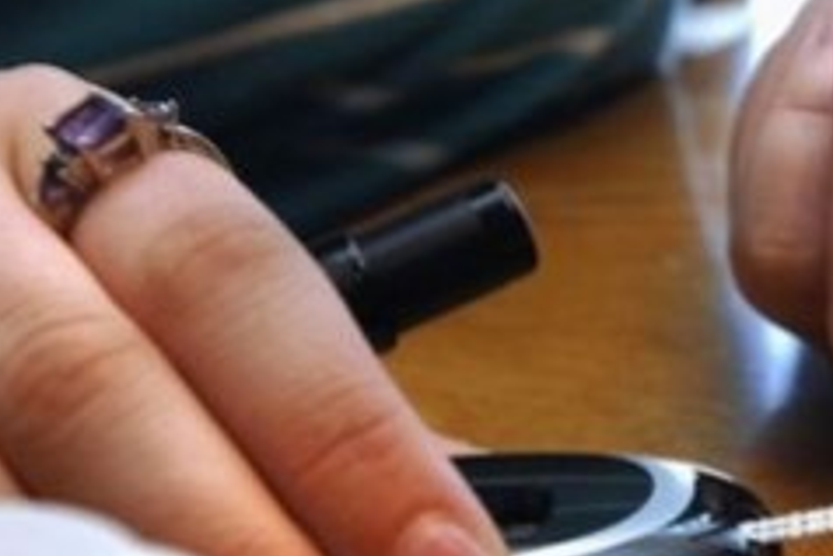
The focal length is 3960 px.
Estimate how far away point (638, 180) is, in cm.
68.9
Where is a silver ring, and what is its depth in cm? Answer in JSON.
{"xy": [106, 148], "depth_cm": 46.3}
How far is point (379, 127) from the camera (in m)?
0.672
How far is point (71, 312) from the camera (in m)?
0.439
